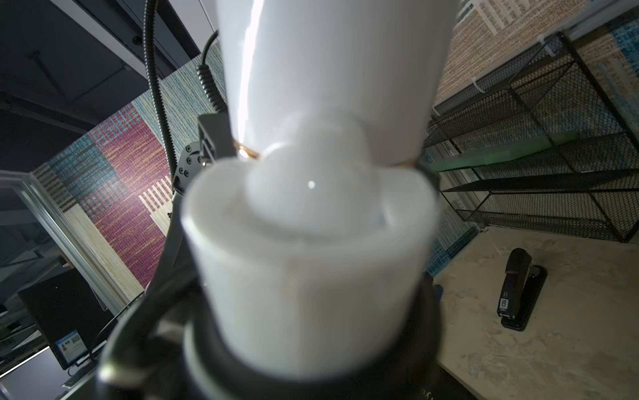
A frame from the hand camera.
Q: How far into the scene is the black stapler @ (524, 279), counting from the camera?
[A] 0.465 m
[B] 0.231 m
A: A
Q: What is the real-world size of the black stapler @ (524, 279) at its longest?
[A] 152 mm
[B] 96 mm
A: A
